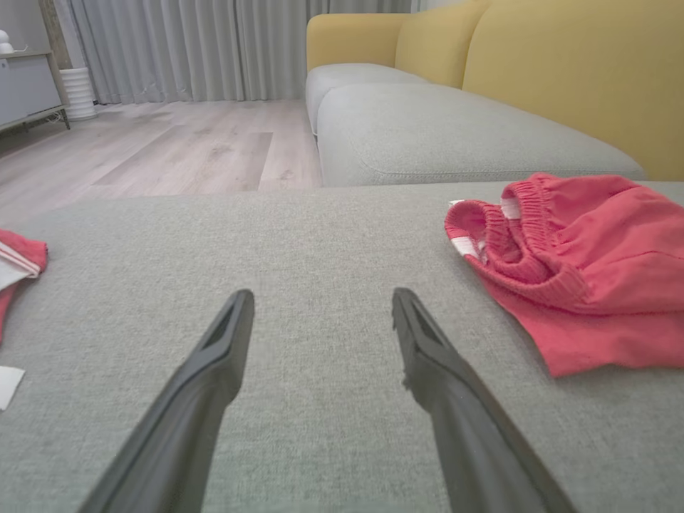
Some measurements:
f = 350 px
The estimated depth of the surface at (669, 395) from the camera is 0.17 metres.
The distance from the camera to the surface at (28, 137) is 2.12 metres.
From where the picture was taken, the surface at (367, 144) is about 0.70 metres away.
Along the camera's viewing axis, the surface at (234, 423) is 0.15 metres out.
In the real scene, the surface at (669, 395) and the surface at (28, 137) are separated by 3.06 metres, point to point.
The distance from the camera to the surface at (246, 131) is 2.27 metres.
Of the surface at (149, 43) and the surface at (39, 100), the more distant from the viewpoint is the surface at (149, 43).
